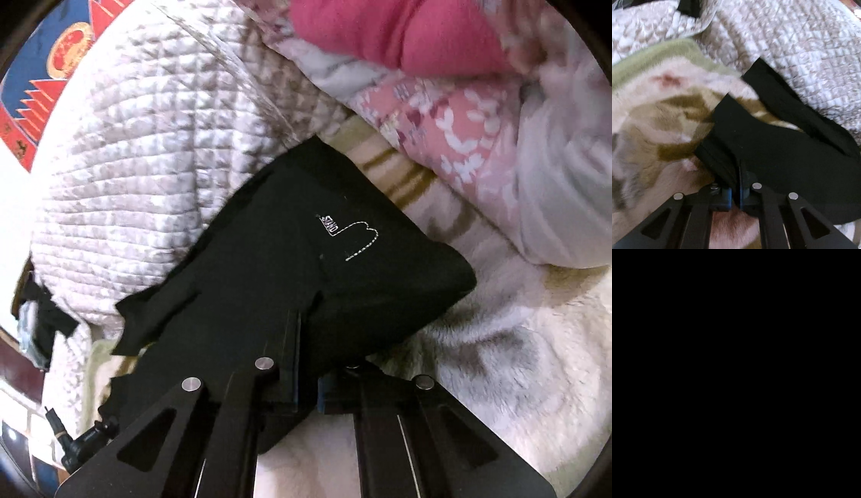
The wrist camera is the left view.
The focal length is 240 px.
Q1. Estimate how far from the lens point [350, 99] is.
A1. 0.266 meters.

Q2. Estimate how far from the lens point [390, 153] is.
A2. 0.227 meters.

Q3. Estimate how far from the lens the pants located at [306, 268] is.
A3. 0.170 meters.

